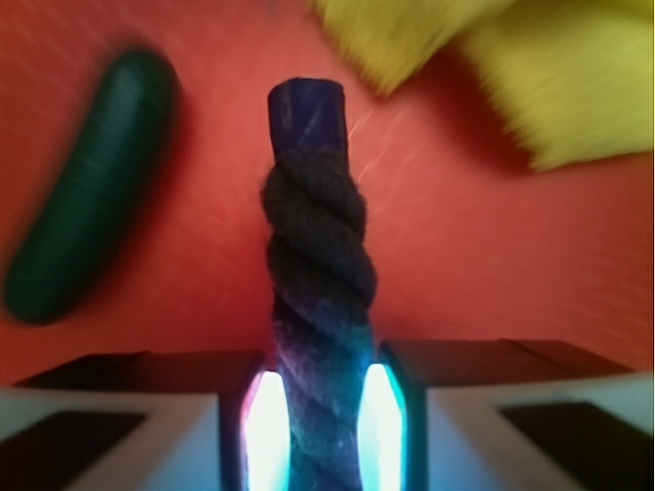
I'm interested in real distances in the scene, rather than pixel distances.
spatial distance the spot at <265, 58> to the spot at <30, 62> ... 0.07m
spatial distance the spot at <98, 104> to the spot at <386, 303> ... 0.09m
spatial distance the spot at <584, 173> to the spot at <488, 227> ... 0.03m
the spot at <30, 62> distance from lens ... 0.09m
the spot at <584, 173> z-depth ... 0.10m
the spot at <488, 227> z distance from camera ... 0.10m
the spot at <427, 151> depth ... 0.09m
